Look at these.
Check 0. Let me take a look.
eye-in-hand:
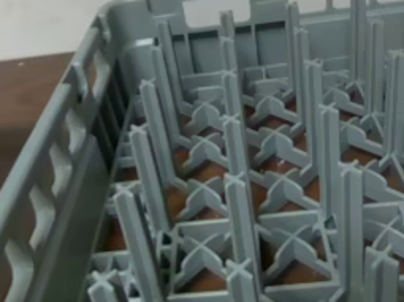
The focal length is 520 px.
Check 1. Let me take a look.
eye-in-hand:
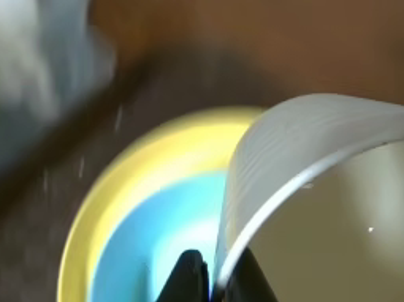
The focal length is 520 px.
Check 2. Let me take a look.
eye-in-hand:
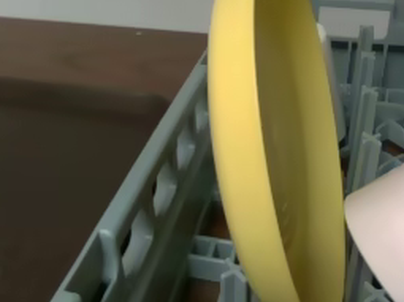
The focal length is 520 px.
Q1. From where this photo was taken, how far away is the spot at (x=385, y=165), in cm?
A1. 37.2

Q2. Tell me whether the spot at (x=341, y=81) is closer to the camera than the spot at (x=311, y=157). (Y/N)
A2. N

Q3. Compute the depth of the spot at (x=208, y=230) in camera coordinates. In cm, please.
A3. 34.3

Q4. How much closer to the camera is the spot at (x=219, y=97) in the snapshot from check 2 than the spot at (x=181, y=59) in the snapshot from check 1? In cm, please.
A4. 18.2

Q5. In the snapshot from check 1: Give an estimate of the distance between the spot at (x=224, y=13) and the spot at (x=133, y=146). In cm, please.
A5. 12.6

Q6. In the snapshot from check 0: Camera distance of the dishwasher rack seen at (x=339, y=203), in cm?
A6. 25.2

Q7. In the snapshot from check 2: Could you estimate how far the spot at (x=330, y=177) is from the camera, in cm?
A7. 31.6

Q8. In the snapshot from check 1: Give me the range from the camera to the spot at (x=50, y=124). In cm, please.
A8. 31.8

